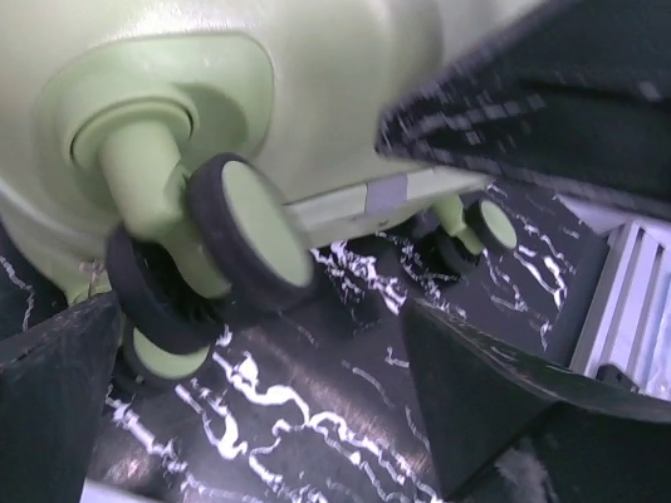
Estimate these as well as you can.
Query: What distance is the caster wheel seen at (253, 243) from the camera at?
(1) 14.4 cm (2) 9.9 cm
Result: 1
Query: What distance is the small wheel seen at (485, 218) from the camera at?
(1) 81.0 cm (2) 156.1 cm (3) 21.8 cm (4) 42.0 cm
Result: 4
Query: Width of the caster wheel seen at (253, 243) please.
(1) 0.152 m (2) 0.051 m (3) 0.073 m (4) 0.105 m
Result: 2
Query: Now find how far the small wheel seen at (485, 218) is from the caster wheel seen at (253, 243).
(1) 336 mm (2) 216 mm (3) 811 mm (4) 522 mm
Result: 1
